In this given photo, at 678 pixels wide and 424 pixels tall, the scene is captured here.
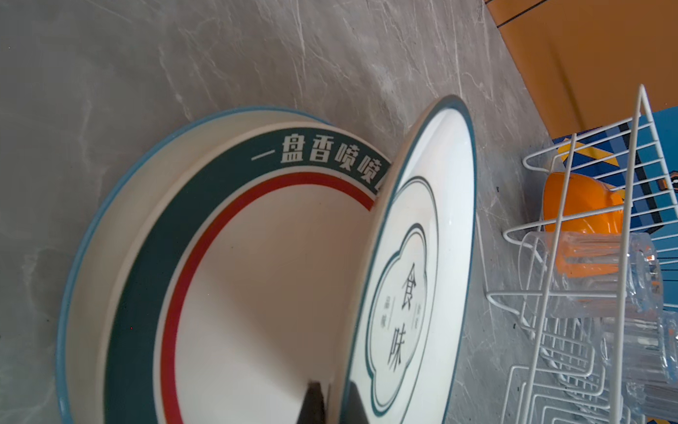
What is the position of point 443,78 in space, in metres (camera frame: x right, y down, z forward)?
(0.104, -0.125, 0.331)

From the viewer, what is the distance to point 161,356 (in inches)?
5.02

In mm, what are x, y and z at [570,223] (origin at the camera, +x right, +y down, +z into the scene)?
(247, 12, 355)

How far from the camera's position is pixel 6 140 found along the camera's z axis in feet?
0.414

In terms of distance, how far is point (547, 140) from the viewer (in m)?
0.494

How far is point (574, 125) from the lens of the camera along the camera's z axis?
517mm

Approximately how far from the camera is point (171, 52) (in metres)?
0.170

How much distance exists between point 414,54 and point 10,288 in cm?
31.2

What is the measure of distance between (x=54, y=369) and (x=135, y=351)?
0.140ft

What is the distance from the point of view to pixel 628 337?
33.0cm

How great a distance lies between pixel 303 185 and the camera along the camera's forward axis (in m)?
0.185

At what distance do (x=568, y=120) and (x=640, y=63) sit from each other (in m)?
0.106

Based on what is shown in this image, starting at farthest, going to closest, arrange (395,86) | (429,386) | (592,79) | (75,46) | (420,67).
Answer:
(592,79), (420,67), (395,86), (429,386), (75,46)

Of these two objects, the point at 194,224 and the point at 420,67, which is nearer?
the point at 194,224

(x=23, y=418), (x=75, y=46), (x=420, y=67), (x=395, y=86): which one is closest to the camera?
(x=23, y=418)

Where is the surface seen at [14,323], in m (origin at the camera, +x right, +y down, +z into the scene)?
(-0.124, 0.040, 0.122)

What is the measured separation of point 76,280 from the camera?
4.71 inches

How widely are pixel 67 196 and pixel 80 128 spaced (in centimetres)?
2.9

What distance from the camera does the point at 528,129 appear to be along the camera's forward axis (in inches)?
17.76

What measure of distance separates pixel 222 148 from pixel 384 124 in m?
0.158

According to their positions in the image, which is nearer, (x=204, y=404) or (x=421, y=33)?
(x=204, y=404)

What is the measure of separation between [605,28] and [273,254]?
493mm

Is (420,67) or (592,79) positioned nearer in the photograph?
(420,67)
